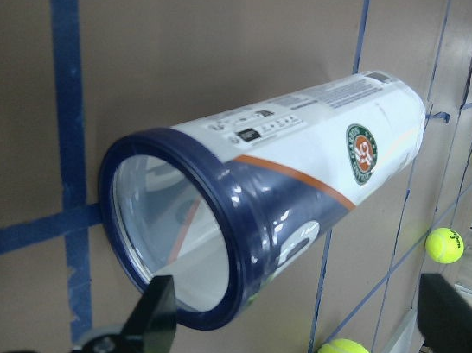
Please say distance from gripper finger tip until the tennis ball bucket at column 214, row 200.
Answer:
54mm
